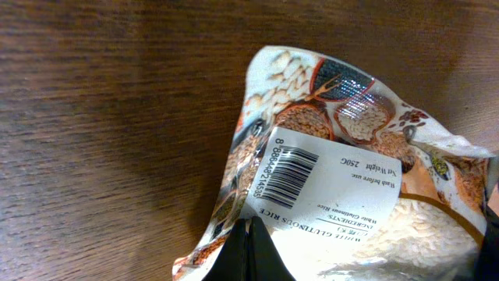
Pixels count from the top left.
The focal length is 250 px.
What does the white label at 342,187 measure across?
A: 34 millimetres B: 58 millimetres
A
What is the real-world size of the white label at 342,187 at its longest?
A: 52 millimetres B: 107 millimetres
A
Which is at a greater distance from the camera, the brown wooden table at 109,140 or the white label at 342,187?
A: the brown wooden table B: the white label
B
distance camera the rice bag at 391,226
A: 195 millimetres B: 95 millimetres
B
